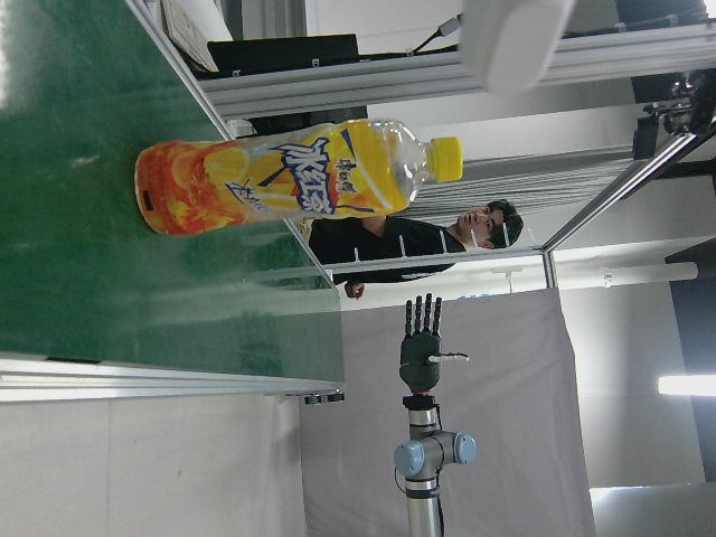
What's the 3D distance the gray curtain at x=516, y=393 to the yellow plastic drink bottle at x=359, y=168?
1578 mm.
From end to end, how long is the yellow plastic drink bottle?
221 mm.
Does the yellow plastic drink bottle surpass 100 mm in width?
No.
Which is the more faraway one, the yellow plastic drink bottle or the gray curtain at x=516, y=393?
The gray curtain.
